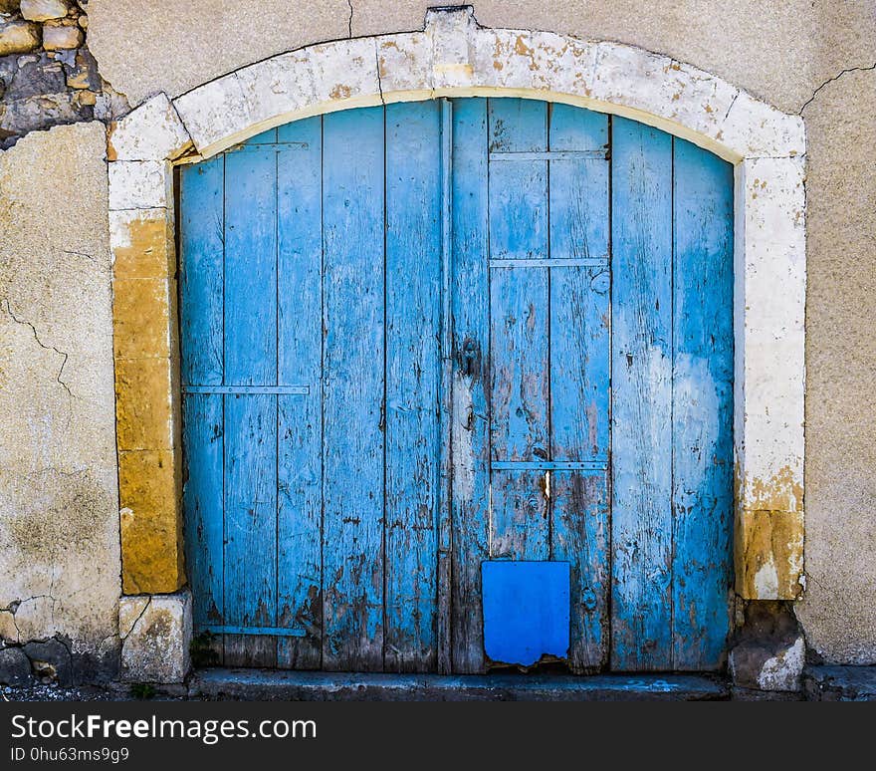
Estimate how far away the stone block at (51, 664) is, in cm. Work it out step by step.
Endpoints: (26, 655), (71, 655)
Actual size ~ 15.8 cm
Size in the image = 71 - 26 = 45 px
Focal length ~ 760 px
Depth = focal length * actual size / size in the image = 760 * 15.8 / 45 = 266.8 cm
